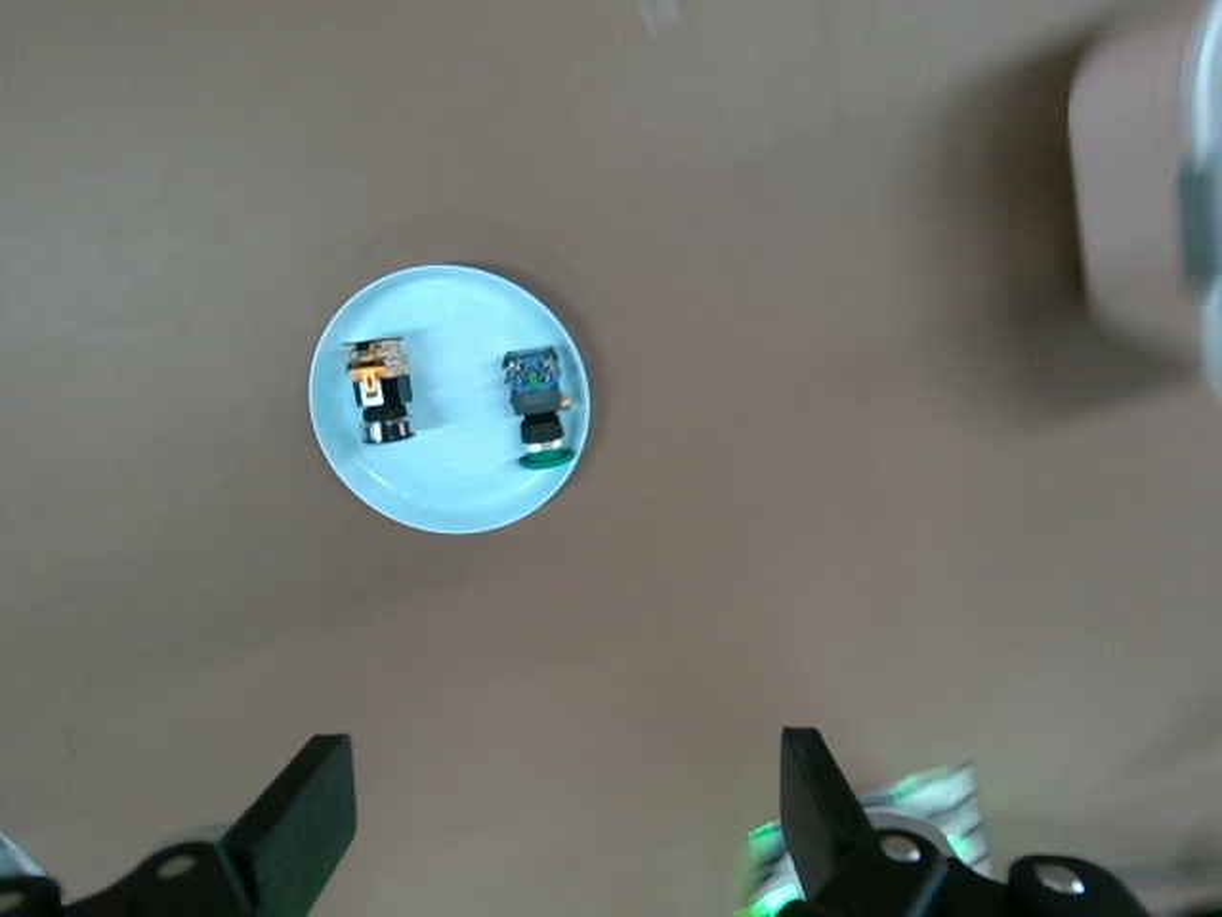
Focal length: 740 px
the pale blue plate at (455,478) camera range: 52.7 cm.
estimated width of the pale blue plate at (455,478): 18.4 cm.
